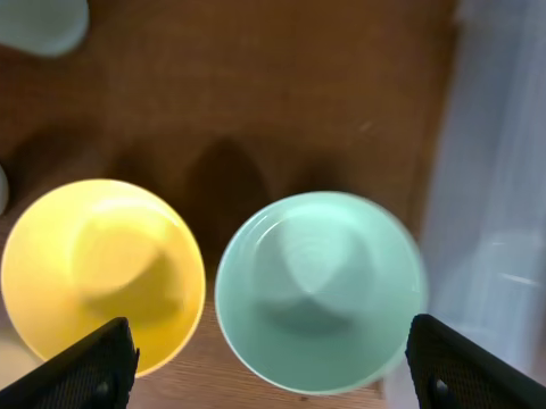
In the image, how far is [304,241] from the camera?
0.256 m

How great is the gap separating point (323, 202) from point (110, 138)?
5.98 inches

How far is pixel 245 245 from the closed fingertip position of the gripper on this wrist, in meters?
0.144

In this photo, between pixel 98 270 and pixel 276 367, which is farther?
pixel 98 270

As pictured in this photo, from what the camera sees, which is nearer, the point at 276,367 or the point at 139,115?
the point at 276,367

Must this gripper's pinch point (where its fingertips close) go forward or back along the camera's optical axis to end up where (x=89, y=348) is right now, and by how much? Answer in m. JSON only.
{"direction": "back", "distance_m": 0.021}

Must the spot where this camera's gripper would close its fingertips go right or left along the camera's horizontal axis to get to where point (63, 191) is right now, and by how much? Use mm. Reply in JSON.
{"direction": "left", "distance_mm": 120}

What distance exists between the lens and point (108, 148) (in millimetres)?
255

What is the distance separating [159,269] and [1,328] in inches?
4.84

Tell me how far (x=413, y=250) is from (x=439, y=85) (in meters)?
0.117

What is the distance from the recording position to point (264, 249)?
0.841 ft

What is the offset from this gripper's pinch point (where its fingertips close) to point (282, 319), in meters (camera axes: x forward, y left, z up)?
(0.164, -0.007, -0.047)

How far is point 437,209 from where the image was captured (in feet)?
0.829

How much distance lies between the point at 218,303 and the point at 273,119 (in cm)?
12.5

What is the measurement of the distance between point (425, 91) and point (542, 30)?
8.6 cm

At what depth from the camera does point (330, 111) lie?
250 millimetres

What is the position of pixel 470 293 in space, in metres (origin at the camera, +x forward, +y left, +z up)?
(0.257, -0.139, -0.063)

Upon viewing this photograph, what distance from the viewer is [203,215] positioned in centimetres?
25.7

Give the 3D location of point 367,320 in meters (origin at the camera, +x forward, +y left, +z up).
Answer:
(0.247, -0.064, -0.078)

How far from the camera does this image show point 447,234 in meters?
0.254

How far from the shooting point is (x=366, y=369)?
21.9 centimetres

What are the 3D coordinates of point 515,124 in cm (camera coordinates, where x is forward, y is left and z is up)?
(24.7, -16.4, 5.4)

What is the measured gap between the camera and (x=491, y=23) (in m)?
0.242

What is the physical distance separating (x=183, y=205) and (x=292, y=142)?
0.087 m
